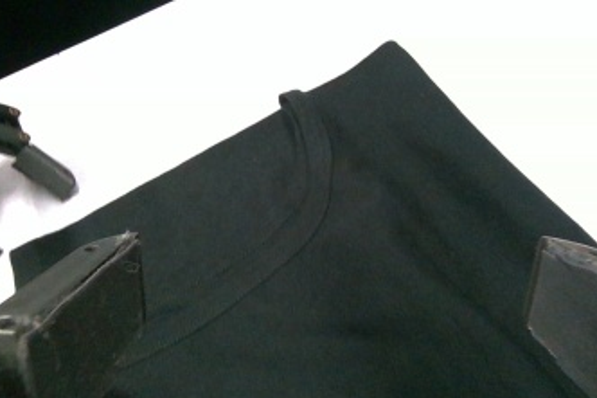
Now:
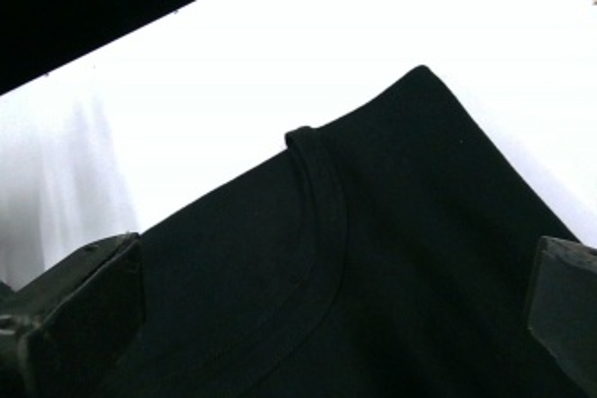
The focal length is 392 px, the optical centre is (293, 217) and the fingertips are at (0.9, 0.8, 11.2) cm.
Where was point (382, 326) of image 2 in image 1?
[363, 239]
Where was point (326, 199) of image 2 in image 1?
[316, 146]
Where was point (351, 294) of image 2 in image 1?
[337, 217]
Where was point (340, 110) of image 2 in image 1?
[323, 77]
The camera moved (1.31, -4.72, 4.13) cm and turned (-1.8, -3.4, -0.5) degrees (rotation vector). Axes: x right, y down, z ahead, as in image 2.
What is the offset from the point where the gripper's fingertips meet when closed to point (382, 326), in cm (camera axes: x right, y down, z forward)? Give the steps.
In image 1: (363, 239)
Lens distortion: small
With the camera's turn undone = (363, 239) rotated by (1.8, 3.4, 0.5) degrees = (387, 228)
Disparity in y = 228 - 326 = -98 px
Pixels from centre = 228 - 217 = 11 px
Depth = (focal length · move down - pixels from centre · move ahead) / disparity = (392 · (-4.72) - 11 · 4.13) / (-98) = (-1850.24 - 45.43) / (-98) = -1895.67 / (-98) = 19.3 cm
Right of the camera = (x - centre x) · depth / focal length = (382 - 293) · 19.3 / 392 = 4.4 cm
Down from the camera = (y - centre y) · depth / focal length = (326 - 217) · 19.3 / 392 = 5.4 cm
From the fingertips = (right, down, depth) - fingertips = (4.4, 5.4, 19.3) - (0.9, 0.8, 11.2) = (3.5, 4.6, 8.1) cm
Would closing now pinch that exact spot? no
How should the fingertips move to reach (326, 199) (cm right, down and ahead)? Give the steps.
In image 1: (316, 146)
Lens distortion: small
With the camera's turn undone = (316, 146) rotated by (1.8, 3.4, 0.5) degrees = (340, 133)
Disparity in y = 133 - 199 = -66 px
Pixels from centre = 133 - 217 = -84 px
Depth = (focal length · move down - pixels from centre · move ahead) / disparity = (392 · (-4.72) - (-84) · 4.13) / (-66) = (-1850.24 - (-346.92)) / (-66) = -1503.32 / (-66) = 22.8 cm
Right of the camera = (x - centre x) · depth / focal length = (326 - 293) · 22.8 / 392 = 1.9 cm
Down from the camera = (y - centre y) · depth / focal length = (199 - 217) · 22.8 / 392 = -1.0 cm
From the fingertips = (right, down, depth) - fingertips = (1.9, -1.0, 22.8) - (0.9, 0.8, 11.2) = (1.0, -1.8, 11.6) cm
Would closing now pinch that exact spot? no
